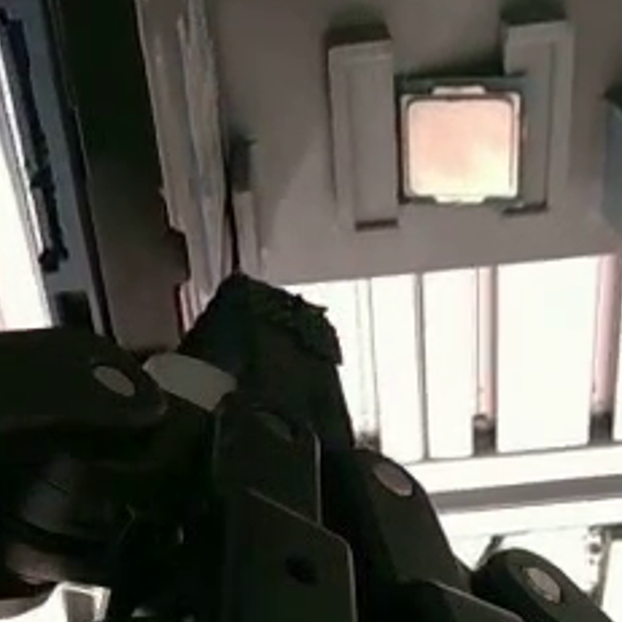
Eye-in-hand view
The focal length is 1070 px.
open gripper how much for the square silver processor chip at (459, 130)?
1.2 in.
